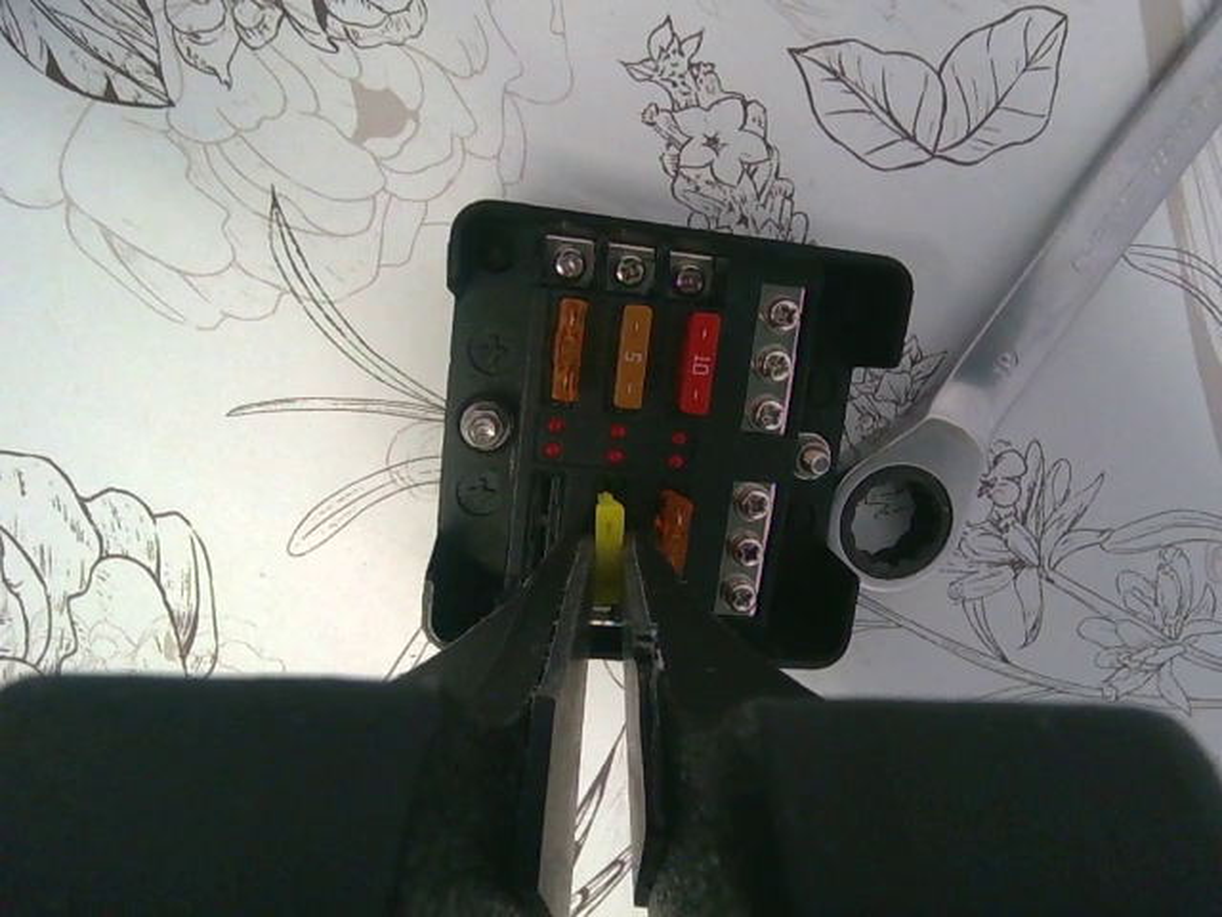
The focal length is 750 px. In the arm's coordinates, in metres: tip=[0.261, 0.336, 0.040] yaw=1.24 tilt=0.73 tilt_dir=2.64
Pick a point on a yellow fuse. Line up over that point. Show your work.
Yellow fuse: pixel (638, 316)
Where the gripper would land: (588, 553)
Offset right in the image ≈ 0.010 m
Offset up in the image ≈ 0.047 m
Image right, in the arm's axes = (cos(yaw), sin(yaw)) = (cos(1.24), sin(1.24)) = (0.325, 0.946)
Image up, in the arm's axes = (-sin(yaw), cos(yaw)) = (-0.946, 0.325)
Move = offset right × image right + offset up × image up = 0.010 × (0.325, 0.946) + 0.047 × (-0.946, 0.325) = (-0.041, 0.025) m
Goal = tip + move = (0.261, 0.336) + (-0.041, 0.025) = (0.220, 0.361) m
Distance to move = √((-0.041)² + 0.025²) = 0.048 m
Lined up before the move (within 0.02 m)? 0.048 ≥ 0.02, so no
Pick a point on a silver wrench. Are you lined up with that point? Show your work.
Silver wrench: pixel (936, 453)
Where the gripper would land: (588, 553)
Offset right in the image ≈ 0.082 m
Offset up in the image ≈ 0.016 m
Image right, in the arm's axes = (cos(yaw), sin(yaw)) = (cos(1.24), sin(1.24)) = (0.325, 0.946)
Image up, in the arm's axes = (-sin(yaw), cos(yaw)) = (-0.946, 0.325)
Move = offset right × image right + offset up × image up = 0.082 × (0.325, 0.946) + 0.016 × (-0.946, 0.325) = (0.012, 0.083) m
Goal = tip + move = (0.261, 0.336) + (0.012, 0.083) = (0.273, 0.419) m
Distance to move = √(0.012² + 0.083²) = 0.084 m
Lined up (within 0.02 m)? 0.084 ≥ 0.02, so no
